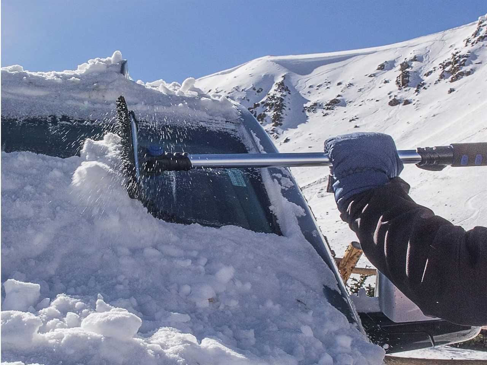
More than 0.01 m wide: is that true of the telescoping metal pole near (x=277, y=159)? Reply YES or NO.
=> YES
how long is the thing, the telescoping metal pole near (x=277, y=159)
Measure in m. Number only.
=> 0.5
